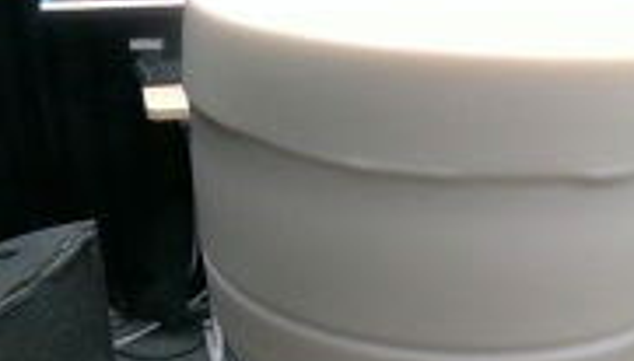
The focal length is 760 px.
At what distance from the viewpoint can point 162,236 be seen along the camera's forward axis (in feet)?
6.479

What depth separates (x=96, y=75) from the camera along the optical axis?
1.996 m

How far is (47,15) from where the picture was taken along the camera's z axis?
6.251 feet

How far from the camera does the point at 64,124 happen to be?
80.14 inches
